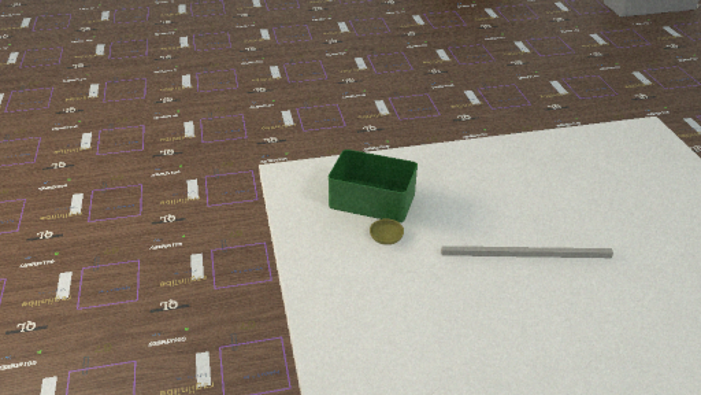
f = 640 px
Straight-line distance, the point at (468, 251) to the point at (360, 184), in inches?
9.7
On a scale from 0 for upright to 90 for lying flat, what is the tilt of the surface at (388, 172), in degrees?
0
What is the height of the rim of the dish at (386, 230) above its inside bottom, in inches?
0.3
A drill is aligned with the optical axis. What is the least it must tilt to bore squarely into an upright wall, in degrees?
39
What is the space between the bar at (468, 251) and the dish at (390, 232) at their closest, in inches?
2.5
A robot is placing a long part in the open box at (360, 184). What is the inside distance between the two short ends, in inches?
5.1
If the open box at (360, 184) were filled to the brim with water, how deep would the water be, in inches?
2.4
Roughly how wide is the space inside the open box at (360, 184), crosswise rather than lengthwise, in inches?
3.4
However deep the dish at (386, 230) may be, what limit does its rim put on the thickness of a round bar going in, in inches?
2.0
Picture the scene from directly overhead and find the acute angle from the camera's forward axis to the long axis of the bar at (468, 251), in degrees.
89
